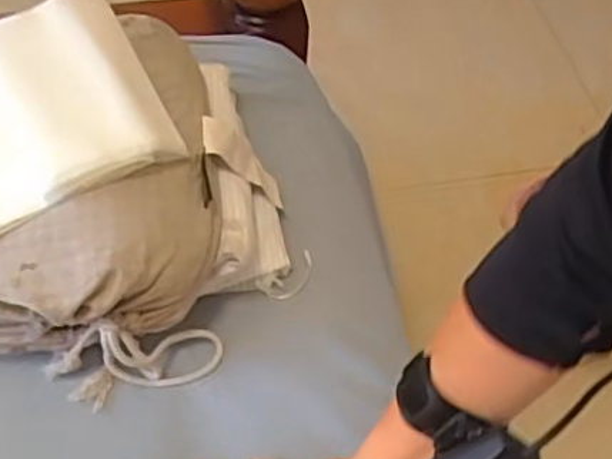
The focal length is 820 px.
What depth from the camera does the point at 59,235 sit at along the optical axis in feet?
2.339

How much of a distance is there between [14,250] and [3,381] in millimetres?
148

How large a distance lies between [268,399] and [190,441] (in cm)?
8.1

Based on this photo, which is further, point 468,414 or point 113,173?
point 113,173

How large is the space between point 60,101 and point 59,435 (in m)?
0.320

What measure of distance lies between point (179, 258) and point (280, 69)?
0.405m

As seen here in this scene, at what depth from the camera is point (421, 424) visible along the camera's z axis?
1.636 ft

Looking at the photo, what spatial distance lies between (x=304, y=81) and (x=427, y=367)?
61.3cm

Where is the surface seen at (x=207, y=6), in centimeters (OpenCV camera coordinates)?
(-14.3, -32.3, 116.8)

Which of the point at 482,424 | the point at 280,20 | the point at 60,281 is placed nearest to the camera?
the point at 482,424

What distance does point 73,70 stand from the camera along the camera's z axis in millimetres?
805

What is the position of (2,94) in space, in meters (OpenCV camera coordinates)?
(-0.303, -0.134, 0.806)

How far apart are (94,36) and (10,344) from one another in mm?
306

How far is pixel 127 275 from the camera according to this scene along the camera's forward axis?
0.710 metres

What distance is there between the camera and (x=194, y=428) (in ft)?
2.544

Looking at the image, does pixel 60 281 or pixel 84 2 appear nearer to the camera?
pixel 60 281

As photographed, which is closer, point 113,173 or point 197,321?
point 113,173

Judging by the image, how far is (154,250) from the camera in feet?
2.376

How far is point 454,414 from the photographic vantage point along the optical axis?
1.598 ft

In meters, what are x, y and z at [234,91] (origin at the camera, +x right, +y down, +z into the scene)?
(-0.088, -0.169, 0.996)

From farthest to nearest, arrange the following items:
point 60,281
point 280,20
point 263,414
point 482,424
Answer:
point 280,20, point 263,414, point 60,281, point 482,424

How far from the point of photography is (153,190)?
29.82 inches

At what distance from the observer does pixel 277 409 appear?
783 millimetres
